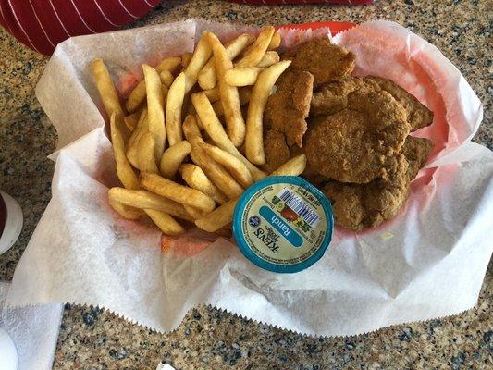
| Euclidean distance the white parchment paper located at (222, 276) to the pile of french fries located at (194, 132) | 10 centimetres |
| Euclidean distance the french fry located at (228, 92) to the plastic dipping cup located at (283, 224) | 10 centimetres |
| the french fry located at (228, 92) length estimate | 8 centimetres |
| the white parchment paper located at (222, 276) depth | 53 centimetres |
